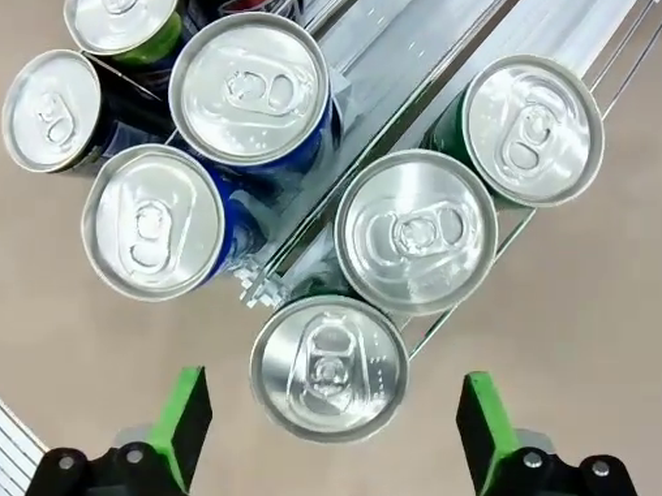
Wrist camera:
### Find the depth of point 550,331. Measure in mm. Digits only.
287

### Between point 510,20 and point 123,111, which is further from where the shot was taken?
point 510,20

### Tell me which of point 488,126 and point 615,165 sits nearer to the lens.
point 488,126

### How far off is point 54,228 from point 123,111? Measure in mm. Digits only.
163

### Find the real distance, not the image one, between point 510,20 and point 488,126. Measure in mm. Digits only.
180

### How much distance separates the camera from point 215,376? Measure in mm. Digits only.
297

